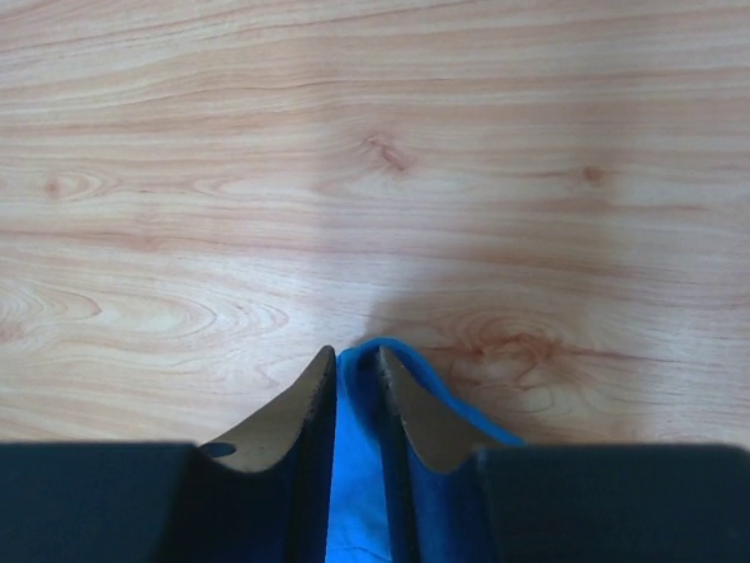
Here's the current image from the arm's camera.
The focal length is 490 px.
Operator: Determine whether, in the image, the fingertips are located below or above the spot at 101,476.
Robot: above
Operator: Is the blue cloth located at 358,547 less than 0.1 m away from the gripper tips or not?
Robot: yes
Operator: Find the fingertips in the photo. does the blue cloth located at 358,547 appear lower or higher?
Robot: lower
